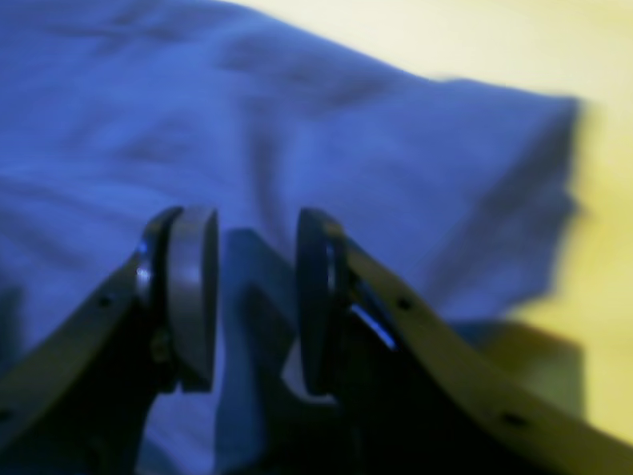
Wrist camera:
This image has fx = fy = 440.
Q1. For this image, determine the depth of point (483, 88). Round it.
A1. 15cm.

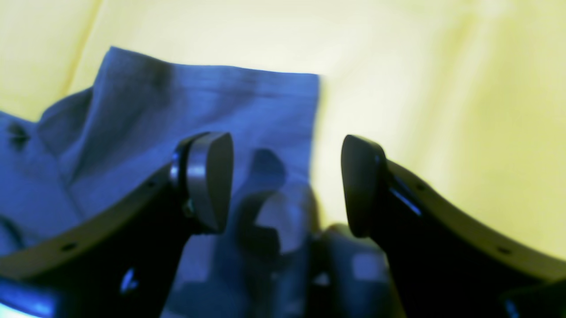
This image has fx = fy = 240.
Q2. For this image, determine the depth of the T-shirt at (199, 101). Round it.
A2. 17cm.

